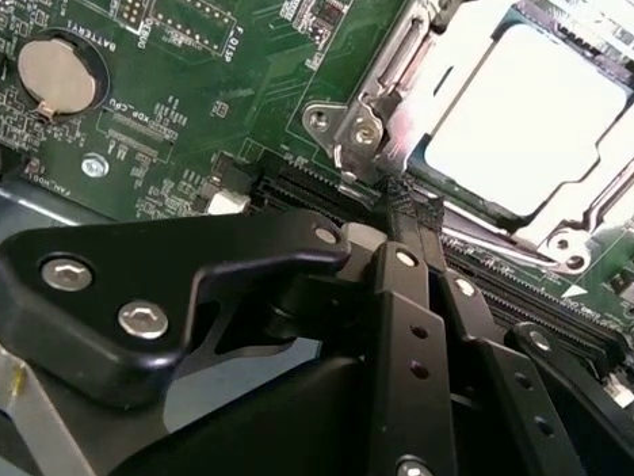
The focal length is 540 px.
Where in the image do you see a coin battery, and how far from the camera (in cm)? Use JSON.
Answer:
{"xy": [58, 72], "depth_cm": 14.7}

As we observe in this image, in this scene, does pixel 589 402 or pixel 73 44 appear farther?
pixel 73 44

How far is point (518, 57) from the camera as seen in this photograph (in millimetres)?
129

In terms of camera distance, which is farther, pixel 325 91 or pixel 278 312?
pixel 325 91

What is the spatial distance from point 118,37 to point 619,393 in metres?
0.188

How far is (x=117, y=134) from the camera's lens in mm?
162

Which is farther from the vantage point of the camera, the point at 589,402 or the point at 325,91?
the point at 325,91

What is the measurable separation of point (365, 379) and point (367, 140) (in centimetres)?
8.3

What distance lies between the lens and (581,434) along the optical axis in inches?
3.73

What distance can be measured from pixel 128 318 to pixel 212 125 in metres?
0.095

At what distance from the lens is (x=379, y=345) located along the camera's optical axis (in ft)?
0.274

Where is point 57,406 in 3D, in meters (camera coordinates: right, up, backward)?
(-0.032, -0.021, -0.069)

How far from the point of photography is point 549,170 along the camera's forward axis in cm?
14.6

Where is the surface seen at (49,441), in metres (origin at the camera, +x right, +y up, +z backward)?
(-0.034, -0.026, -0.070)

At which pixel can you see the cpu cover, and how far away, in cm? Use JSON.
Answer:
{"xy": [385, 86], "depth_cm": 13.9}

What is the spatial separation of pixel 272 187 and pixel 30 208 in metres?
0.075

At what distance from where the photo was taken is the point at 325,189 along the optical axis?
16.1 centimetres

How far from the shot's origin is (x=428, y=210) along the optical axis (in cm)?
15.1

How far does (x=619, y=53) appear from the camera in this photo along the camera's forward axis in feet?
0.430
